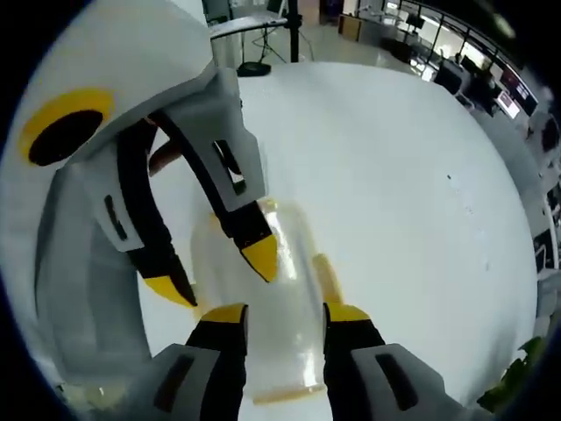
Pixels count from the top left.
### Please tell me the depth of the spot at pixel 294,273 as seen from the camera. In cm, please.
21.3 cm.

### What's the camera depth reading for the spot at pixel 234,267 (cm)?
21.6 cm.

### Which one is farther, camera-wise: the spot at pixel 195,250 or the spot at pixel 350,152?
The spot at pixel 350,152.

